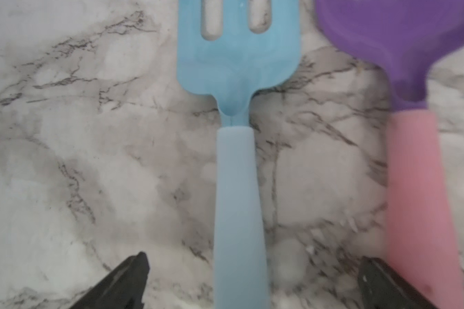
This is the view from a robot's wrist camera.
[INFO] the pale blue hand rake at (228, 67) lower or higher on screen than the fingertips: higher
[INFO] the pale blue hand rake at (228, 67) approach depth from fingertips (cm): 6
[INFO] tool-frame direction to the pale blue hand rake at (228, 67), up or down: up
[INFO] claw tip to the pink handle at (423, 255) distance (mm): 64
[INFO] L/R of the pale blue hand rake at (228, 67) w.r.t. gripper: left
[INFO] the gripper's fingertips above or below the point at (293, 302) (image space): above
